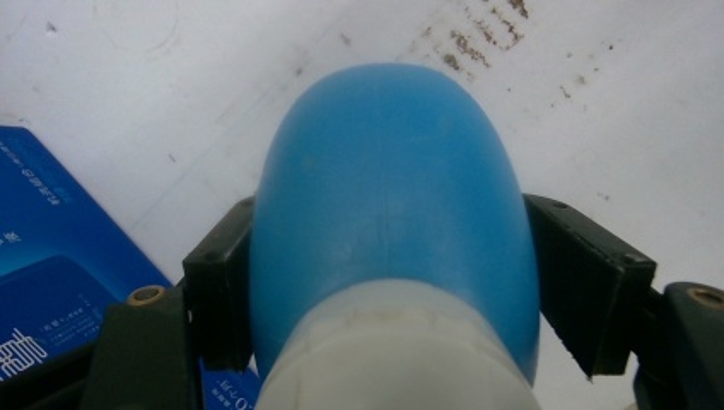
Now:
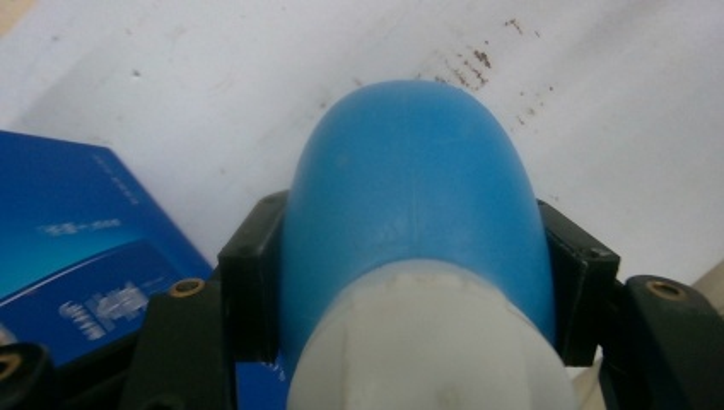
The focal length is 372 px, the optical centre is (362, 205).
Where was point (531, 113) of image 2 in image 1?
[581, 82]
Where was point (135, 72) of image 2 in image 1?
[51, 26]
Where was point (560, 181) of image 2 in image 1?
[614, 175]
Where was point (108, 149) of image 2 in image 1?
[25, 130]
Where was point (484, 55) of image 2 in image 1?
[518, 0]
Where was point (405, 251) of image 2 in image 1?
moved
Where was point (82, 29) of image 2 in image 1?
out of view
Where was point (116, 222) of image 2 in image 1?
[14, 237]
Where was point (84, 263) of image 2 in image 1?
out of view
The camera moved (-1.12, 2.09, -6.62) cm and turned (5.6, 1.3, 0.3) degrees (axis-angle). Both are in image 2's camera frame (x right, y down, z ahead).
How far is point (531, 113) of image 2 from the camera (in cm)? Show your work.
In image 1: (581, 82)
Lens distortion: small
Without the rotation = (581, 82) rotated by (-5.6, -1.3, -0.3) degrees = (564, 121)
Disparity in x = 564 - 531 = 33 px
Pixels from centre = 564 - 362 = 202 px
Depth = (focal length · move right - pixels from centre · move ahead) / disparity = (372 · (-1.12) - 202 · (-6.62)) / 33 = (-416.64 - (-1337.24)) / 33 = 920.6 / 33 = 27.9 cm
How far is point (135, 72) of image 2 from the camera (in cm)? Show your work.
In image 1: (51, 26)
Lens distortion: small
Without the rotation = (51, 26) rotated by (-5.6, -1.3, -0.3) degrees = (49, 68)
Disparity in x = 49 - 135 = -86 px
Pixels from centre = 49 - 362 = -313 px
Depth = (focal length · move right - pixels from centre · move ahead) / disparity = (372 · (-1.12) - (-313) · (-6.62)) / (-86) = (-416.64 - 2072.06) / (-86) = -2488.7 / (-86) = 28.9 cm
